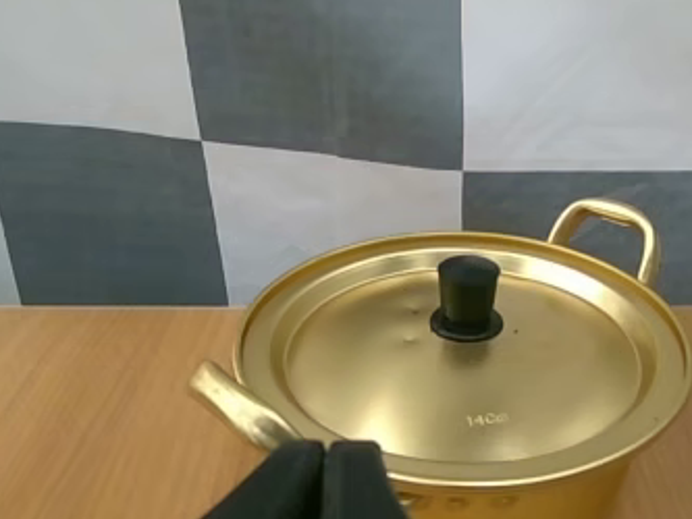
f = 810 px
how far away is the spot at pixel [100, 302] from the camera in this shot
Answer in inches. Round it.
22

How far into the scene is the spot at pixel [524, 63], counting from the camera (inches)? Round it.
17

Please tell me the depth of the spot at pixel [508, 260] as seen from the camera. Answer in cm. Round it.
36

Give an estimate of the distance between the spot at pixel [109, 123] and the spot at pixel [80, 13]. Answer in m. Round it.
0.07

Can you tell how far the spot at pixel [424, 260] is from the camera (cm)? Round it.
37

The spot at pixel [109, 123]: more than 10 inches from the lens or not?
Yes.

